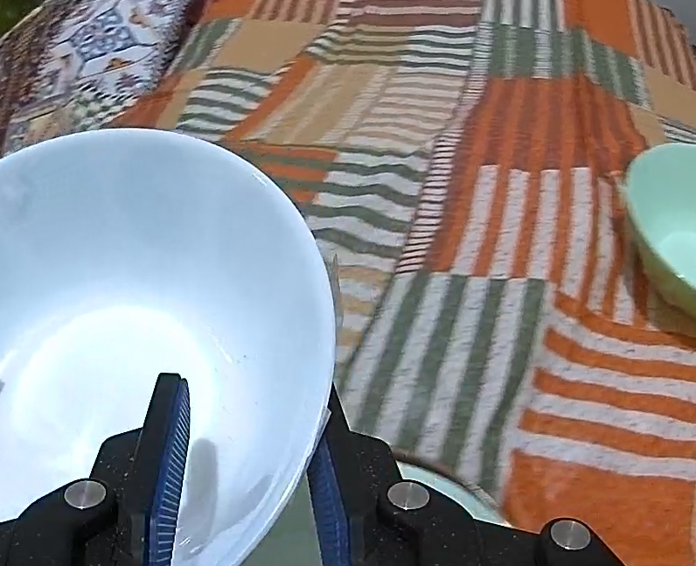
[request] Find the depth of the surface at x=483, y=407. No need to be exact.
[reply] 268 mm.
[request] Which of the surface at x=629, y=313 or the surface at x=687, y=289 is the shorter distance from the camera?
[reply] The surface at x=687, y=289.
[request] What's the distance between the surface at x=483, y=407 and the surface at x=629, y=313? No need to be exact.
[reply] 127 mm.
[request] The surface at x=641, y=227 or the surface at x=224, y=62, which one's closer?
[reply] The surface at x=641, y=227.
[request] If I'm looking through this camera, how far away is the surface at x=477, y=242? No need to be exact.
[reply] 345 mm.
[request] Tell me the distance from the viewpoint to the surface at x=666, y=393. No need to be exact.
[reply] 269 mm.
